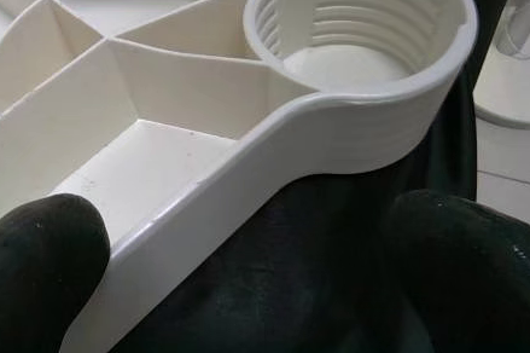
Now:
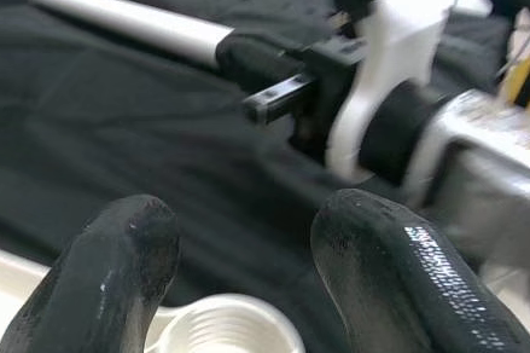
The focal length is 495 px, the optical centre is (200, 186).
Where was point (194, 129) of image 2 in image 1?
out of view
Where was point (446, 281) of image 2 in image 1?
on the gripper
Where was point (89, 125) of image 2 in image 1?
out of view
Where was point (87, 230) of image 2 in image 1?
on the gripper
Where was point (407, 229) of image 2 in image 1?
on the gripper
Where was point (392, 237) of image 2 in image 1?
on the gripper
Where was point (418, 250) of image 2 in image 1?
on the gripper
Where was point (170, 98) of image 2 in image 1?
out of view
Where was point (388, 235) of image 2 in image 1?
on the gripper
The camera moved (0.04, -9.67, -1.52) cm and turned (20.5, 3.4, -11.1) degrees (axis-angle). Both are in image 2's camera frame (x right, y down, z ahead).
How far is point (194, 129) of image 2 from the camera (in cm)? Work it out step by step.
In image 1: out of view, so can't triangulate
Depth: about 35.4 cm
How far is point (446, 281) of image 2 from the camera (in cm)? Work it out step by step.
In image 1: it moves with the camera, so can't triangulate
Depth: about 6.4 cm
